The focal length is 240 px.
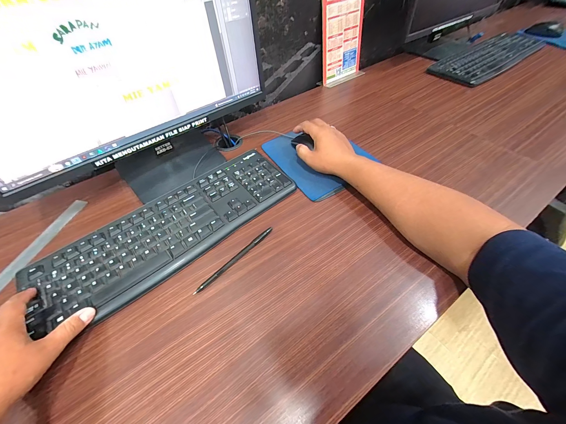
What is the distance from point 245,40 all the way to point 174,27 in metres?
0.13

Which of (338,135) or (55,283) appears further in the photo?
(338,135)

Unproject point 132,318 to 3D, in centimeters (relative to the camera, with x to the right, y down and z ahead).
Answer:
(-20.5, 14.5, 32.7)

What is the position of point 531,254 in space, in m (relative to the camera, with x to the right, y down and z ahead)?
(0.266, 0.045, 0.255)

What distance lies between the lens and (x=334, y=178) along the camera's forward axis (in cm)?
46.1

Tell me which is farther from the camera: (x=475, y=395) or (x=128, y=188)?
(x=475, y=395)

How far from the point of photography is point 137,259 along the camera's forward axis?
1.187 ft

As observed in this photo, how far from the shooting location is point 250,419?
0.835 feet

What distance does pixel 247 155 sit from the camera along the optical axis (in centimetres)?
50.8

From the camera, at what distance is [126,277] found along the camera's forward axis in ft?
1.14

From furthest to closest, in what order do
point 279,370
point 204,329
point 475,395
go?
1. point 475,395
2. point 204,329
3. point 279,370

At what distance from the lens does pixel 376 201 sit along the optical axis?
1.269ft

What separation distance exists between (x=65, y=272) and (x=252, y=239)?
27.8 cm

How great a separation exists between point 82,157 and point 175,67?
0.711ft

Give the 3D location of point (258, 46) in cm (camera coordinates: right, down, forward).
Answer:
(-4.9, -32.9, 47.4)

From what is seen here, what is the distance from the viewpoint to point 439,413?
260mm

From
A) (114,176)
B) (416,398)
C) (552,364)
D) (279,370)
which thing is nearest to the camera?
(552,364)

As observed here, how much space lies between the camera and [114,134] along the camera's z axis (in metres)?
0.41

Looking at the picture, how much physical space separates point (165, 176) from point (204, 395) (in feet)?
1.28

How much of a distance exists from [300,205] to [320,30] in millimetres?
519

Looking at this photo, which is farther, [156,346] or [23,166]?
[23,166]

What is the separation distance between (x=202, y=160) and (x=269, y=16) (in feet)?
1.22

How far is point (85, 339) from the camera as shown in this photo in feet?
1.03
